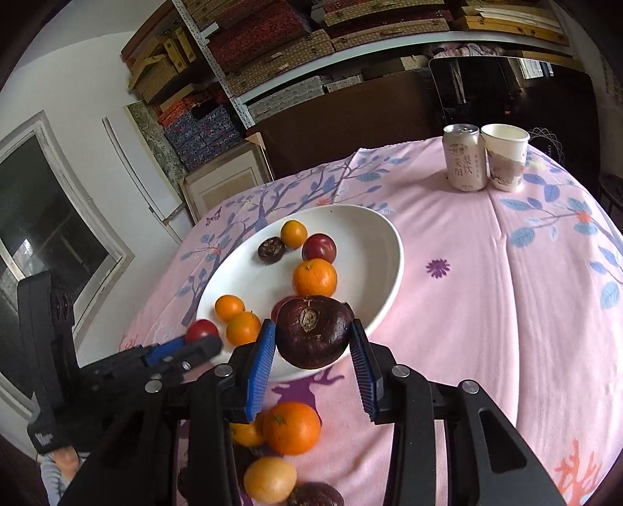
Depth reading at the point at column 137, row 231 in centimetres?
111 cm

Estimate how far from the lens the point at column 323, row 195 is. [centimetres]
43 cm

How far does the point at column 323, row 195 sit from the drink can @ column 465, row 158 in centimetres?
26 cm

